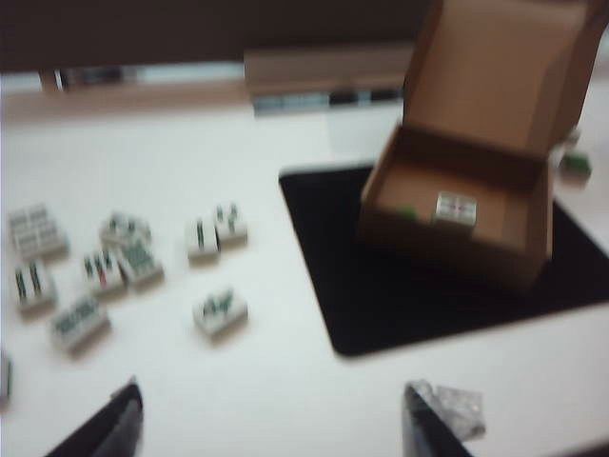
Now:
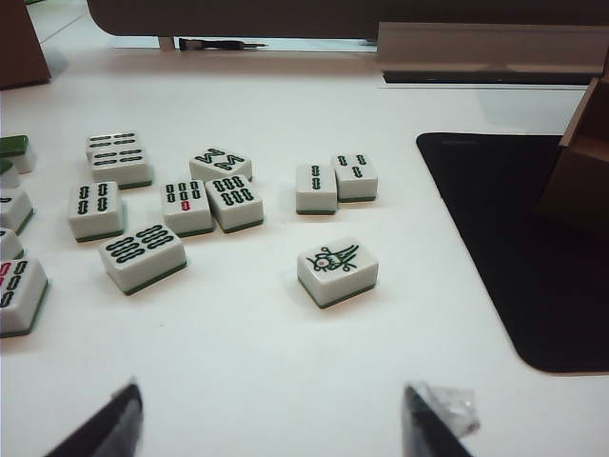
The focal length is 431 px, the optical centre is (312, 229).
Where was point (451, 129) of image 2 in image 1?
[306, 162]
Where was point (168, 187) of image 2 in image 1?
[85, 260]
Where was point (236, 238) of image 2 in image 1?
[145, 297]
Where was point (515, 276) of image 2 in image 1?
[337, 295]
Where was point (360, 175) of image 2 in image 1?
[233, 229]
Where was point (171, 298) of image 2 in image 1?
[106, 353]
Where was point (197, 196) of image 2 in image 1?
[110, 267]
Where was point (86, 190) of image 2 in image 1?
[20, 274]
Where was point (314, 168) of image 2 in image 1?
[198, 226]
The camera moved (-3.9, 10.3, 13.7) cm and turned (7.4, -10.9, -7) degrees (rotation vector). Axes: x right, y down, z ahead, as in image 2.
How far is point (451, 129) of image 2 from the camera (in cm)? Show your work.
Match in image 1: (306, 162)
Lens distortion: small
Corrected for the turn = (306, 162) rotated by (-7.4, 10.9, 7) degrees = (393, 222)
Parallax in y = 222 − 129 = 93 px
Pixels from centre = 222 − 229 = -7 px
Depth = (focal length × move down − pixels from centre × move ahead) ÷ parallax = (431 × 10.3 − (-7) × 13.7) ÷ 93 = (4439.3 − (-95.9)) ÷ 93 = 4535.2 ÷ 93 = 48.8 cm
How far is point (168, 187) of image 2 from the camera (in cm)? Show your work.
Match in image 1: (85, 260)
Lens distortion: small
Corrected for the turn = (85, 260) rotated by (-7.4, 10.9, 7) degrees = (174, 291)
Parallax in y = 291 − 187 = 104 px
Pixels from centre = 291 − 229 = 62 px
Depth = (focal length × move down − pixels from centre × move ahead) ÷ parallax = (431 × 10.3 − 62 × 13.7) ÷ 104 = (4439.3 − 849.4) ÷ 104 = 3589.9 ÷ 104 = 34.5 cm
